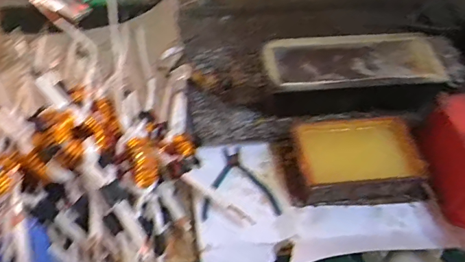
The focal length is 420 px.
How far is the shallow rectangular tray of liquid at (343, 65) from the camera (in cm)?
81.5
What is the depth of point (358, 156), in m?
0.689
